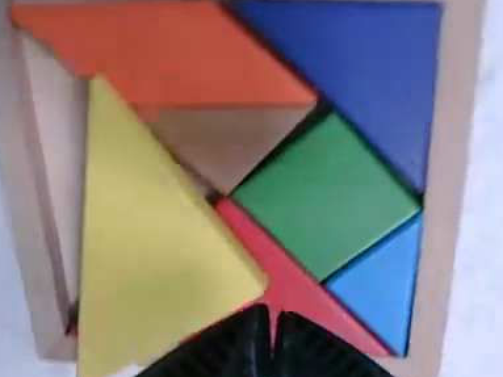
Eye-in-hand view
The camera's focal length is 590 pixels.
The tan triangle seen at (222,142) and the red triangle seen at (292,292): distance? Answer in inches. Straight line: 2 inches.
